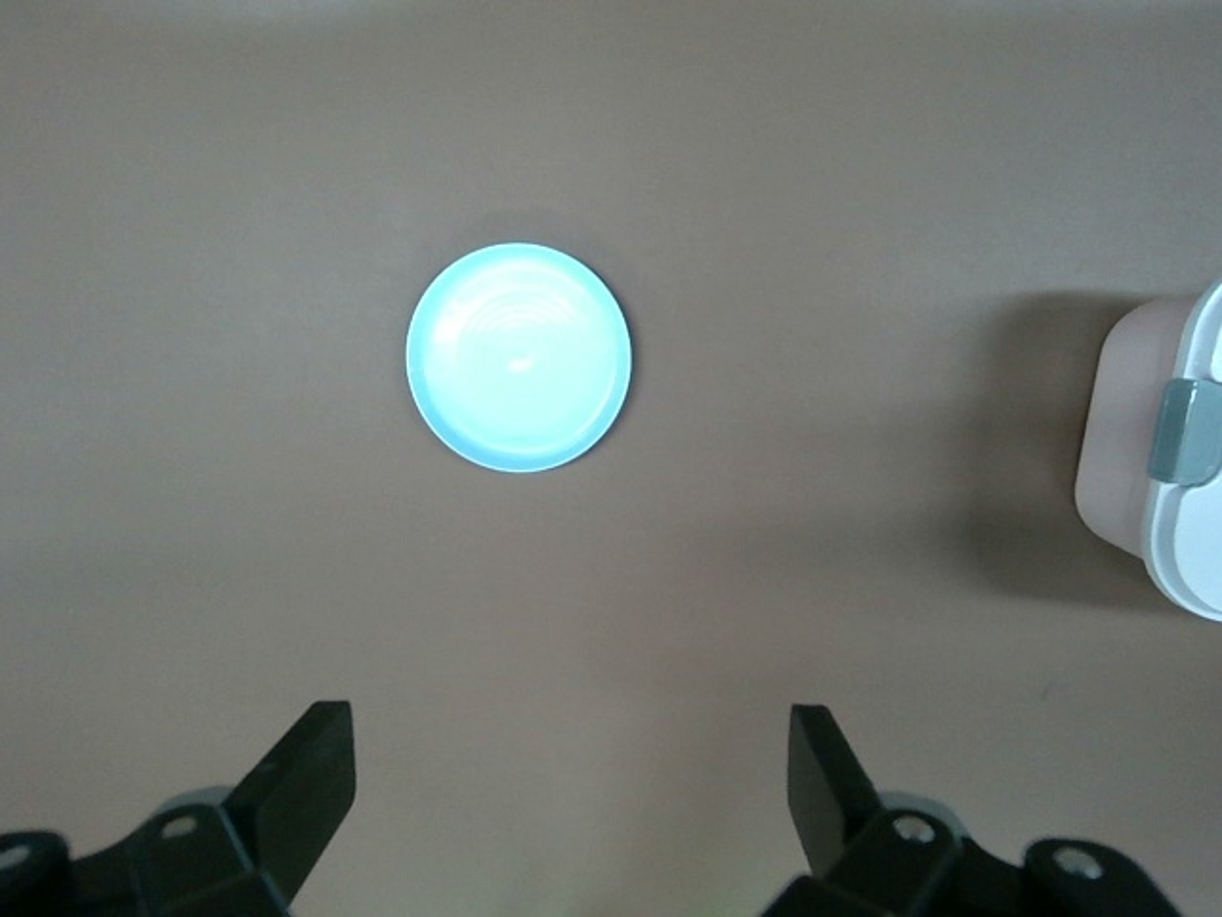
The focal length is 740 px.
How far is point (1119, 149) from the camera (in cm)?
57.1
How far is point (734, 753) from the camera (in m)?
0.66
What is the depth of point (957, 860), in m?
0.10
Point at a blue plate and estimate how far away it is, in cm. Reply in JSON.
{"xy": [520, 352], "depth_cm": 61.0}
